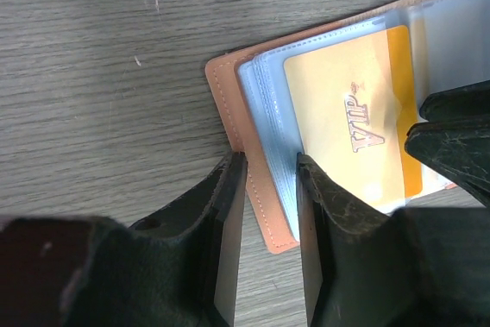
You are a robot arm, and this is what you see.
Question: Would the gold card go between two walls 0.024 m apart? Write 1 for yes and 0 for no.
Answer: 0

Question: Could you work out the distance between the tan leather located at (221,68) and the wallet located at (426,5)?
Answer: 0.092 m

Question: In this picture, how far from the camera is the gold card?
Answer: 0.145 m

